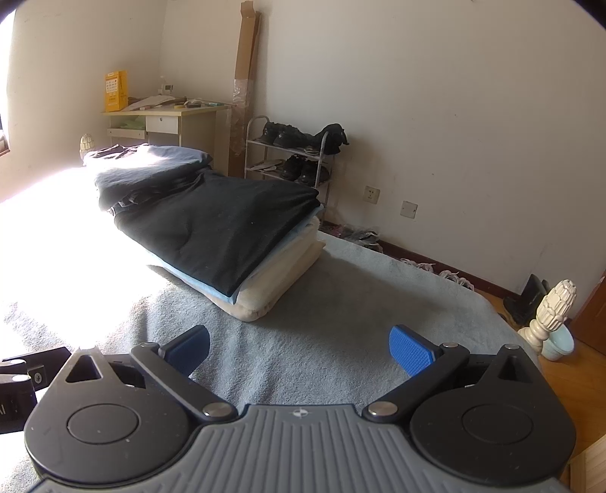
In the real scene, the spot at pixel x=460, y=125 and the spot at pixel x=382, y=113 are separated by 14.8 inches, point to point.
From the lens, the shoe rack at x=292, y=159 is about 52.8 inches away.
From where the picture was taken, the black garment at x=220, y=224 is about 14.9 inches away.
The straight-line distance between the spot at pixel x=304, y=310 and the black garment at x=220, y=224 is 7.5 inches.
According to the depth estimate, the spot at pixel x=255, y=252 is 13.4 inches from the camera.
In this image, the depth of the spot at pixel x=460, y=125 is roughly 40.4 inches.
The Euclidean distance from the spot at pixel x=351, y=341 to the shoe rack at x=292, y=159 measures 44.3 inches.
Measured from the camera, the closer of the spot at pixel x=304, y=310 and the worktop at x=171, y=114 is the spot at pixel x=304, y=310.
